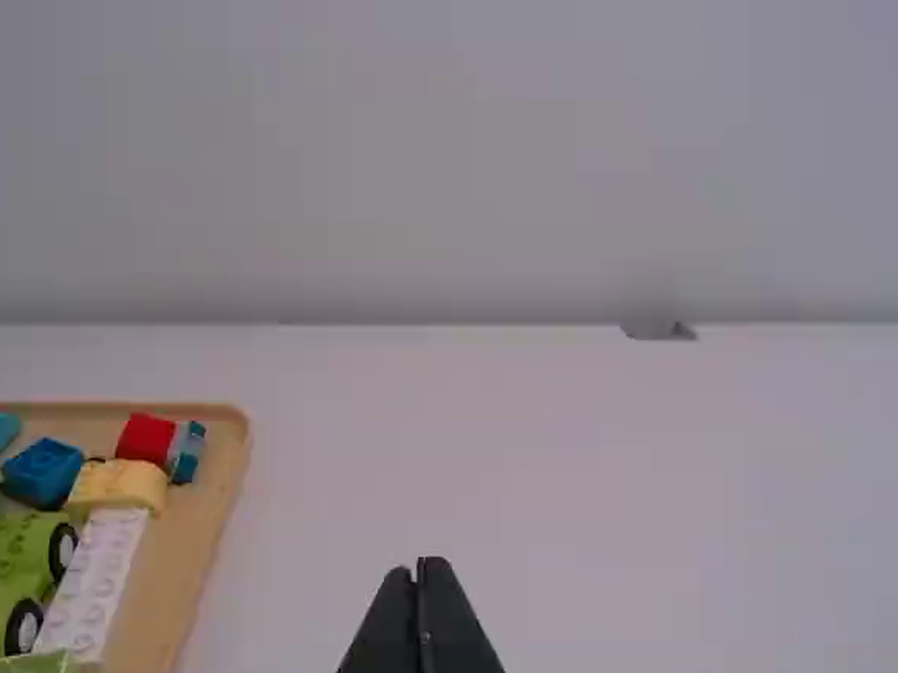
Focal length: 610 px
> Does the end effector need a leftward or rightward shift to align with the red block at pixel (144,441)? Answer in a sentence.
In this image, the red block at pixel (144,441) sits on the gripper's left.
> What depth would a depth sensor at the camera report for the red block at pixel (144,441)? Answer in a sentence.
The distance from the camera to the red block at pixel (144,441) comes out to 37.4 cm.
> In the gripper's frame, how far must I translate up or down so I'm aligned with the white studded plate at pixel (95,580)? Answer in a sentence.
The up/down offset of the white studded plate at pixel (95,580) from the tool axis, in the gripper frame, is 15.2 cm down.
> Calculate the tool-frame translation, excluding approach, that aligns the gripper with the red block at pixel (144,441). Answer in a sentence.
To line the gripper up with the red block at pixel (144,441) in its own frame, it should move 16.9 cm to the left and 12.8 cm down.
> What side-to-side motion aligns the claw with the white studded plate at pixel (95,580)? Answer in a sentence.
In the left-right direction, the white studded plate at pixel (95,580) is displaced from the claw by 16.2 cm to the left.
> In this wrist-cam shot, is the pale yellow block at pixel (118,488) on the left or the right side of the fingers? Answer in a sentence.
Measured against the claw, the pale yellow block at pixel (118,488) lies left.
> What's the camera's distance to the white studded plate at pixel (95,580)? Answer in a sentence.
In camera coordinates, the white studded plate at pixel (95,580) has a depth of 30.2 cm.
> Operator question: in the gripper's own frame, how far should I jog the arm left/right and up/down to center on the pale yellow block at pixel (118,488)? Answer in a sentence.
The in-plane displacement from the gripper axis to the pale yellow block at pixel (118,488) amounts to 17.2 cm to the left and 13.7 cm down.
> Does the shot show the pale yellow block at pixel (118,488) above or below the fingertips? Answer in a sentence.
In the shot, the pale yellow block at pixel (118,488) is above the fingertips.
